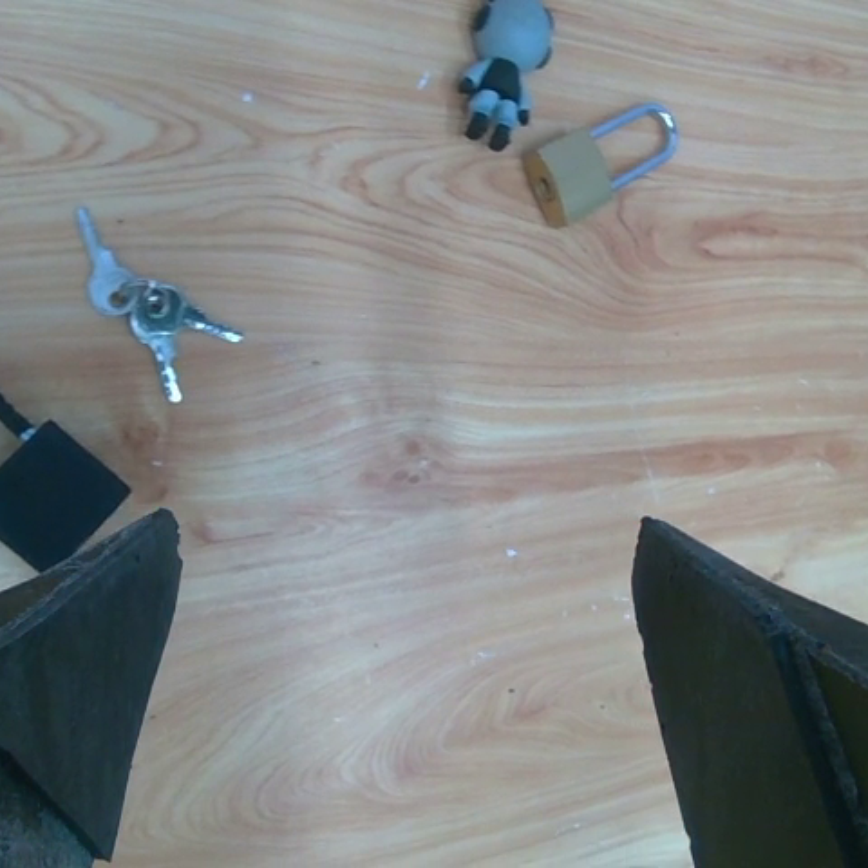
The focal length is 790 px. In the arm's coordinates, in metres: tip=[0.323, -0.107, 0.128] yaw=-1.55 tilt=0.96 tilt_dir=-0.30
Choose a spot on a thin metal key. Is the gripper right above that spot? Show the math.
Thin metal key: at (134, 297)
Spot straight below the gripper: (257, 491)
Offset right in the image: about -0.039 m
Offset up in the image: about 0.060 m
Image right, in the arm's axes = (cos(yaw), sin(yaw)) = (cos(-1.55), sin(-1.55)) = (0.021, -1.000)
Image up, in the arm's axes = (-sin(yaw), cos(yaw)) = (1.000, 0.021)
Move = offset right * image right + offset up * image up = -0.039 * (0.021, -1.000) + 0.060 * (1.000, 0.021) = (0.059, 0.040) m
New position = tip + move = (0.323, -0.107) + (0.059, 0.040) = (0.382, -0.067) m
Length of the move = sqrt(0.059^2 + 0.040^2) = 0.071 m
Lined up (within 0.02 m)? 0.071 >= 0.02, so no
